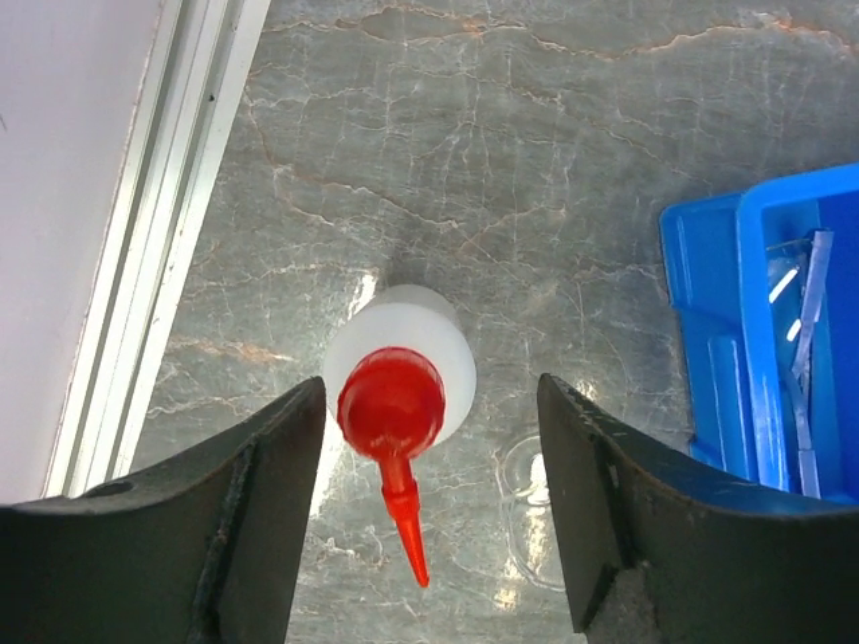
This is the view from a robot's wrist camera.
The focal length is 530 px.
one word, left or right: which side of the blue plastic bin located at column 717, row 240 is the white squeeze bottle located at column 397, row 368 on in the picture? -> left
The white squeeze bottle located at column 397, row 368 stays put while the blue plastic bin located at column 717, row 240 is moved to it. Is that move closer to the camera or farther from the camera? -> closer
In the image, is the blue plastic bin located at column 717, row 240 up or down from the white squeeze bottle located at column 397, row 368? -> up
